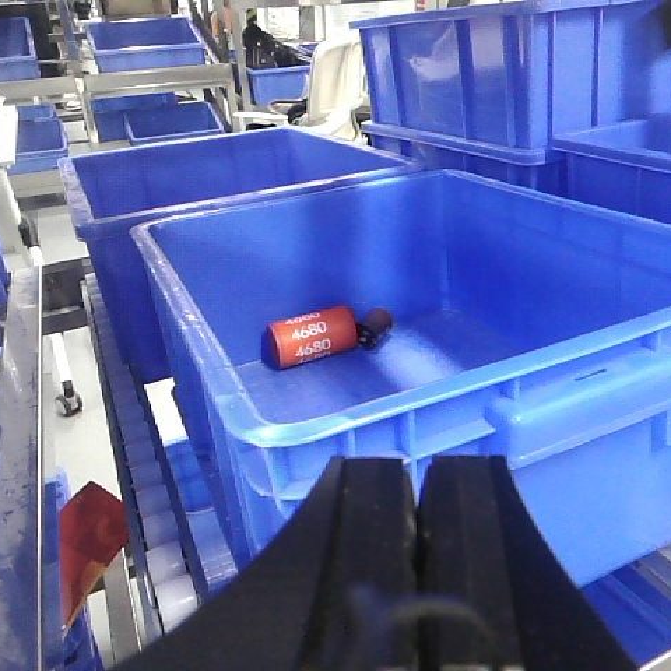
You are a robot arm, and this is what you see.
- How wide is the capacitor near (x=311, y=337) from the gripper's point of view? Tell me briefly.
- I'd estimate 4.6 cm.
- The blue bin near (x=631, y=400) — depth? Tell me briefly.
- That's 33.4 cm.
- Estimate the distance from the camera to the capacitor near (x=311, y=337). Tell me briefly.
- It's roughly 65.4 cm from the lens.
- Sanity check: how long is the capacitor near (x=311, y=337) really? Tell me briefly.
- Probably 12.8 cm.
